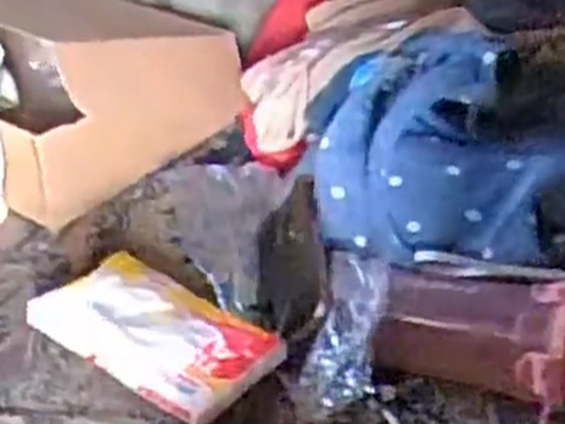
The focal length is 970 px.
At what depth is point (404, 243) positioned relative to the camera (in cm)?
73.3

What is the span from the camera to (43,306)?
730 mm

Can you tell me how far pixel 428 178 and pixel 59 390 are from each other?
31.5 centimetres

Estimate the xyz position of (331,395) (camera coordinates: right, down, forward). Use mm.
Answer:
(33, 126, 682)

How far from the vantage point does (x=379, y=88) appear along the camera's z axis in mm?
775

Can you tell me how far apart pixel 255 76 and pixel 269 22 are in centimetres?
16.4

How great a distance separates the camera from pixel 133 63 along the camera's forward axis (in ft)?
2.751

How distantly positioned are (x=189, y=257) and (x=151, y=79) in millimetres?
172

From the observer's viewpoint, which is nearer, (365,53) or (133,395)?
(133,395)

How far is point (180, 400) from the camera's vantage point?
2.182 ft

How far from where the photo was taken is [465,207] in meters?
0.725

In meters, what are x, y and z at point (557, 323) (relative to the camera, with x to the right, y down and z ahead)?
(0.179, 0.073, 0.658)

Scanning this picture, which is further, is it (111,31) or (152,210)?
(111,31)

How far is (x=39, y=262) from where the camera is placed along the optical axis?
2.683ft

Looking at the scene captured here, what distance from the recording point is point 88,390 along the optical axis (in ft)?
2.276

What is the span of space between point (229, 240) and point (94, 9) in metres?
0.319

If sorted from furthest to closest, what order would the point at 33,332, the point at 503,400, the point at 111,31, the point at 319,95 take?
the point at 111,31
the point at 319,95
the point at 33,332
the point at 503,400

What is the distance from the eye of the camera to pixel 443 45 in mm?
744

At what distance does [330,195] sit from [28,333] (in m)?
0.254

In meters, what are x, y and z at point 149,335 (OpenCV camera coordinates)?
(-0.088, 0.082, 0.641)

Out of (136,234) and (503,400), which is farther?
(136,234)

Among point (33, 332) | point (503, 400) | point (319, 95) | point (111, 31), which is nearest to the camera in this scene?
point (503, 400)

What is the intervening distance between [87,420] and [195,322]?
4.06 inches
